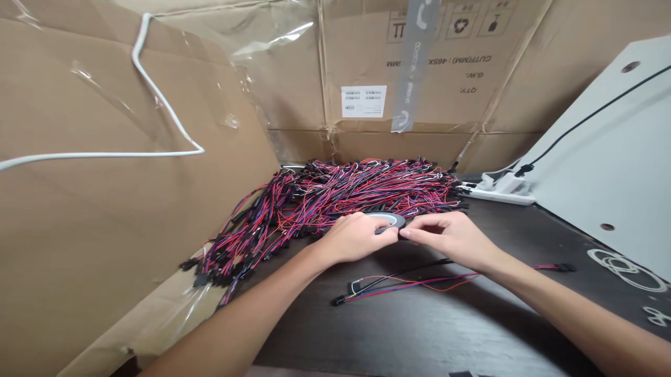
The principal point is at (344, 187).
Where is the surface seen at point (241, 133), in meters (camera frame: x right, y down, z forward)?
(-0.211, -0.147, 0.337)

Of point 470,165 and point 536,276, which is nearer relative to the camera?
point 536,276

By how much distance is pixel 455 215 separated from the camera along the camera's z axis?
0.20 meters

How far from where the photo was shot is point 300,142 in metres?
0.50

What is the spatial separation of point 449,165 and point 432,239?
397mm

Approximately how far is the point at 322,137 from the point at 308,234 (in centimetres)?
35.2

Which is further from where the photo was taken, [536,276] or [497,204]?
[497,204]

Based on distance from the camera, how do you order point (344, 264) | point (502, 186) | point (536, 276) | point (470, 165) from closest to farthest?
1. point (536, 276)
2. point (344, 264)
3. point (502, 186)
4. point (470, 165)

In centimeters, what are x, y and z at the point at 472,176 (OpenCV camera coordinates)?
(38.4, -4.5, 49.7)

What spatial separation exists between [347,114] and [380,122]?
85 mm

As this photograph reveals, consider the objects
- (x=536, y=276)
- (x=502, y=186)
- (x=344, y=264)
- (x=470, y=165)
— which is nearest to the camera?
(x=536, y=276)

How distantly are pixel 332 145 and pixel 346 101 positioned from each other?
15.1 cm

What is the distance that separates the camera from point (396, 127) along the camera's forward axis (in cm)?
41.0

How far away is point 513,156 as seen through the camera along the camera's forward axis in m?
0.44

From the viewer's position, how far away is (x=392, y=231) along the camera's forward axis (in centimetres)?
22.2

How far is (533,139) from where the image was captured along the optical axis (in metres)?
0.41

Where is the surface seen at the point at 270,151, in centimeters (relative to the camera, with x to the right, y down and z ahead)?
(-21.0, -13.8, 46.6)

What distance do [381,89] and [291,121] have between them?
249 millimetres

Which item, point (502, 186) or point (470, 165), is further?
point (470, 165)

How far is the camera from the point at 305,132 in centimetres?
47.2

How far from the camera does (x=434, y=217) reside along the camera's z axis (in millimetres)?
212

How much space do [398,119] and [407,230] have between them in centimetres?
34.5

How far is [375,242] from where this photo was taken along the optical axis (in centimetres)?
20.5
